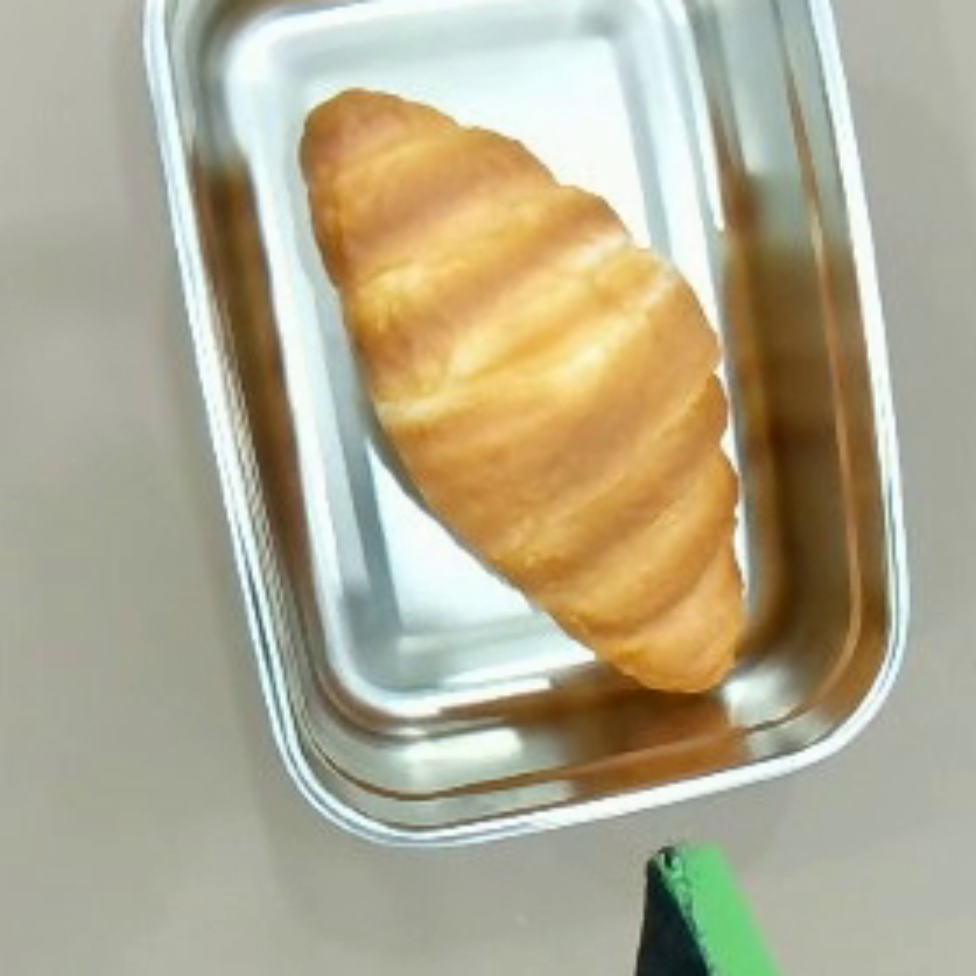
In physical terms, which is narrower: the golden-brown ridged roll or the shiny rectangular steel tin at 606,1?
golden-brown ridged roll

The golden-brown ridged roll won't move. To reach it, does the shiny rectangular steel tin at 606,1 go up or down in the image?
down

